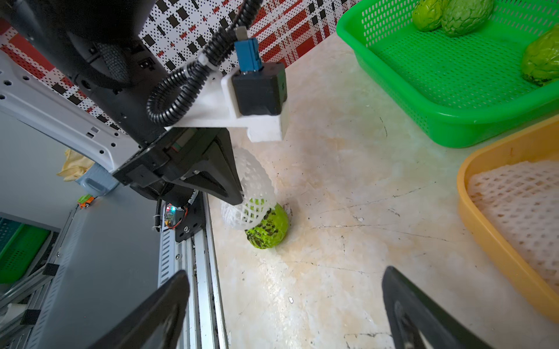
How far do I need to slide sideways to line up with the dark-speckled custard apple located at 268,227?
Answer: left 2.0 centimeters
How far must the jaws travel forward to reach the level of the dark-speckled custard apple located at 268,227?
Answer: ~15.4 centimeters
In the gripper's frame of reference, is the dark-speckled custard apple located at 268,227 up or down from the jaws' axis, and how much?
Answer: down 10.3 centimeters
